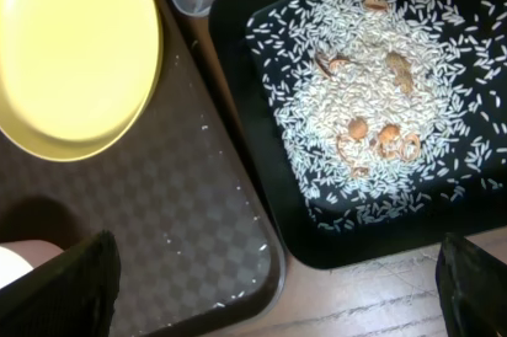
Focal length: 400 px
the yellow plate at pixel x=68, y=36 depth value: 0.334 m
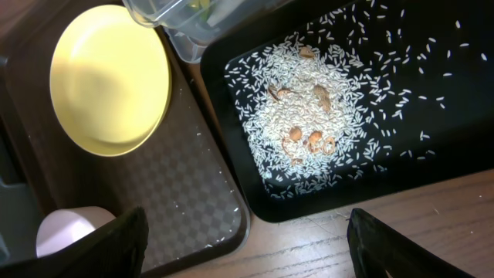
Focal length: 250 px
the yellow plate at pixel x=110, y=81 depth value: 0.329 m
